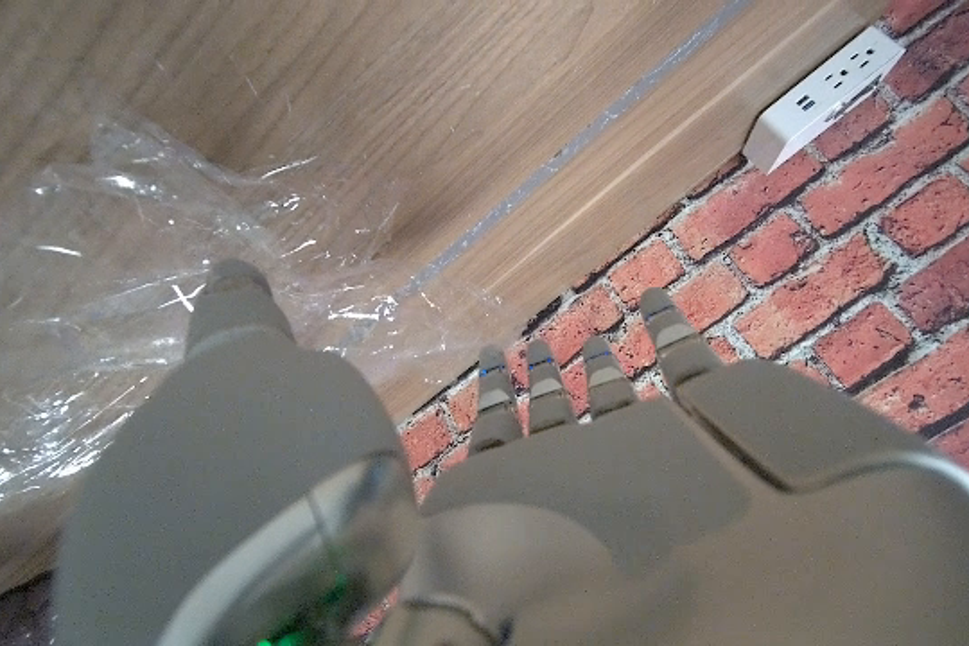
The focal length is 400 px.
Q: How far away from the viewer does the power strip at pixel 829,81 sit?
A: 0.434 m
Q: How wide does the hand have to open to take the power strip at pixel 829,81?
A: 0.052 m
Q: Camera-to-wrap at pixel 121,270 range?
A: 0.181 m
